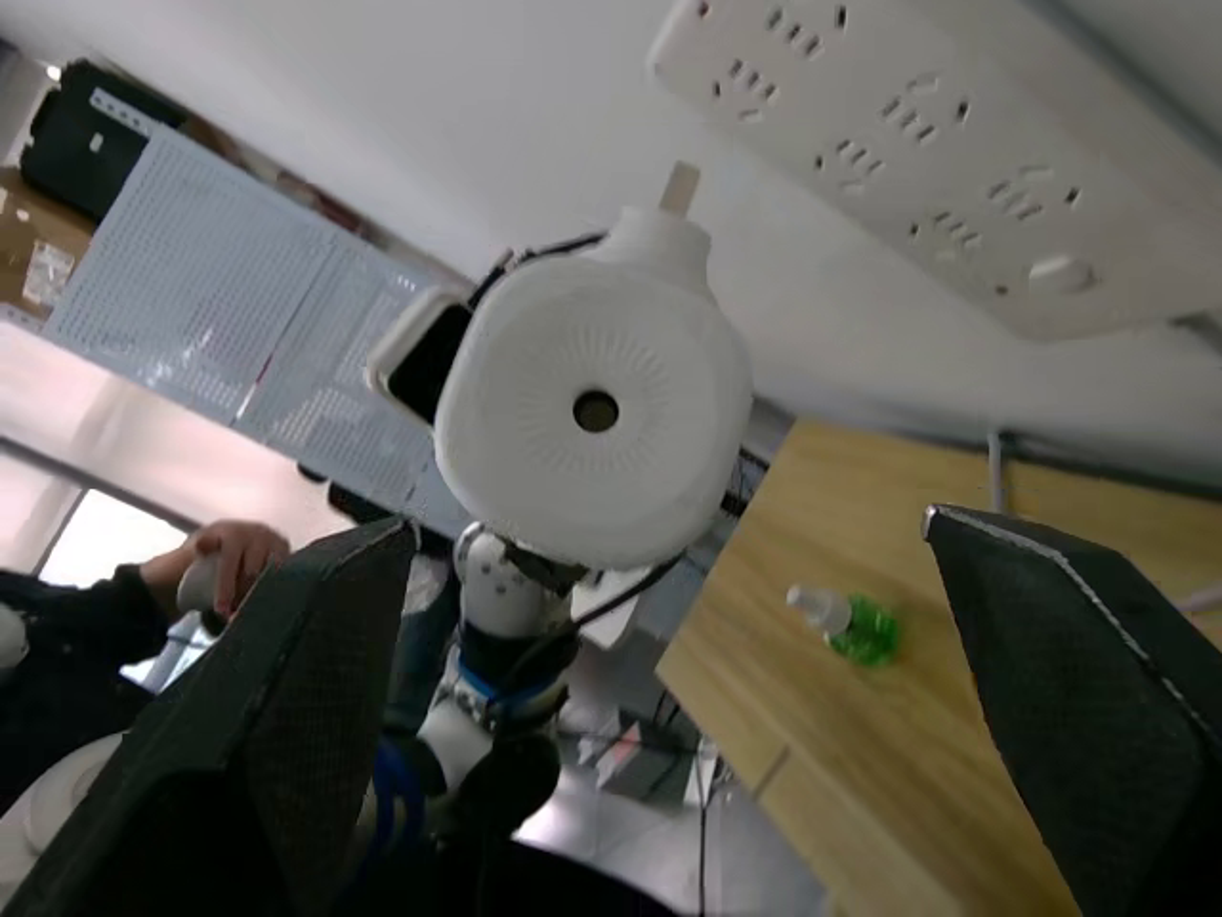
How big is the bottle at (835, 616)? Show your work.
Real size ~ 8.8 cm
Opposite edges: (790, 594), (895, 647)
Size in the image = sqrt((895 - 790)**2 + (647 - 594)**2) = 118 px
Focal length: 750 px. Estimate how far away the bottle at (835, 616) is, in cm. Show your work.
Distance from the camera = focal length * real size / size in the image = 750 * 8.8 / 118 = 55.9 cm
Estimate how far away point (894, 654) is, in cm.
54.6
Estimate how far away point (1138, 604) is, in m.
0.069
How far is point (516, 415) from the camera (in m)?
0.126
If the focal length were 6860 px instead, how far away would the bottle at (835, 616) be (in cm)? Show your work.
Distance from the camera = focal length * real size / size in the image = 6860 * 8.8 / 118 = 511.6 cm
